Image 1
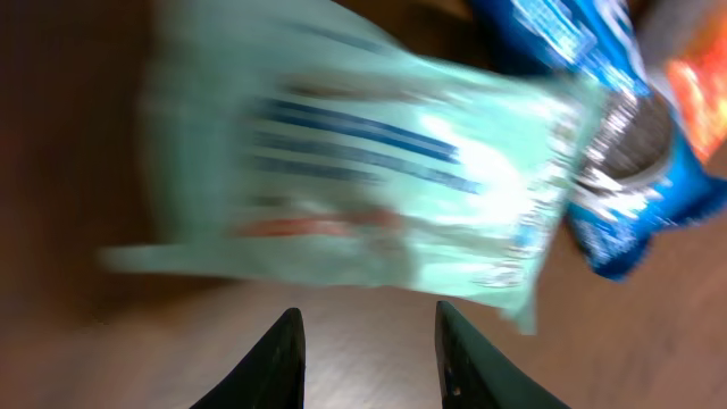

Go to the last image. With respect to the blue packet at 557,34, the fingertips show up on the left side of the frame.
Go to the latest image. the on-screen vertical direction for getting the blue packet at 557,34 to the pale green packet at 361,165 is down
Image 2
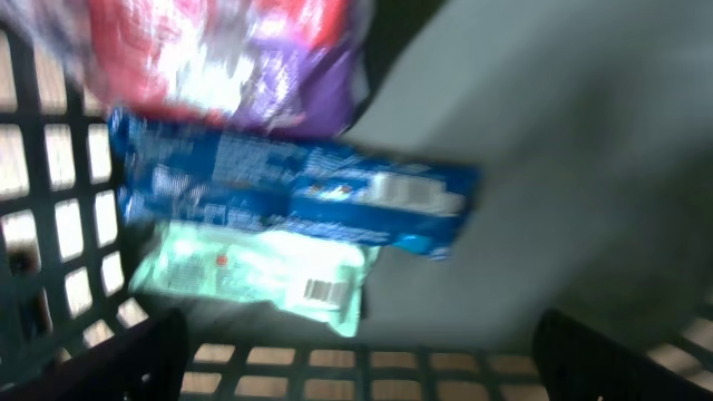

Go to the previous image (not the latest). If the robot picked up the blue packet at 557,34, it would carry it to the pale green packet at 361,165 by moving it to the left in the frame.
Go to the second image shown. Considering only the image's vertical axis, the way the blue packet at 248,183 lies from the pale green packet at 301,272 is up.
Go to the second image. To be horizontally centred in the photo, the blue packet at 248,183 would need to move right.
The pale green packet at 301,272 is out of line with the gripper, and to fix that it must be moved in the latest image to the right.
